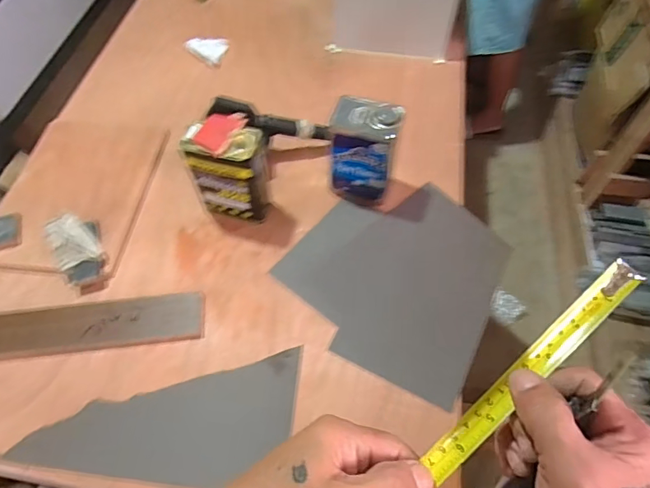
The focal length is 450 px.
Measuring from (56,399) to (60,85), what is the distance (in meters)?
1.282

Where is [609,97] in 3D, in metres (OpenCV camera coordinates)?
(0.827, -0.425, 1.317)

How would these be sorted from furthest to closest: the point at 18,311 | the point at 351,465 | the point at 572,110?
the point at 572,110 > the point at 18,311 > the point at 351,465

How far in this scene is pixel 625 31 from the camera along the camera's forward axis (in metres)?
1.296

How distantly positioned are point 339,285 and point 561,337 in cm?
81.6

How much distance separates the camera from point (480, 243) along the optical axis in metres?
1.042

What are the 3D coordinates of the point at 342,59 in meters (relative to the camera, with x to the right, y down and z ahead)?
(0.055, -0.584, 1.411)

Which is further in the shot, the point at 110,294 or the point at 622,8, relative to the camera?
the point at 622,8

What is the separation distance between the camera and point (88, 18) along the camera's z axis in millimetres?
1832

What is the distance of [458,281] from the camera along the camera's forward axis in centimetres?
103.0

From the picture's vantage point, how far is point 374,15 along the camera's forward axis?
1.374 metres

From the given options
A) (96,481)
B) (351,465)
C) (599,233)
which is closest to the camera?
(351,465)

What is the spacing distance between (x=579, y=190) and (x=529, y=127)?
18.20 inches

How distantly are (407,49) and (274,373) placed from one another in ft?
3.485

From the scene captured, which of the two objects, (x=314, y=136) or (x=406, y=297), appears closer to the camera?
(x=406, y=297)

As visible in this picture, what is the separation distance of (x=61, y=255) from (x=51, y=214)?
14.2 centimetres

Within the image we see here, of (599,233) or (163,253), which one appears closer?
(163,253)

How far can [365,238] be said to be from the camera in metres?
1.107

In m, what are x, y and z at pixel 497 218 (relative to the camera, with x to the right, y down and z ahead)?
(0.630, -0.093, 1.642)

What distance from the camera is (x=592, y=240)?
1.291 meters

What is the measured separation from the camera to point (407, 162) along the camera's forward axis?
3.915ft

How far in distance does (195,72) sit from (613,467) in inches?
53.82

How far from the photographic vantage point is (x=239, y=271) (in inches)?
41.10
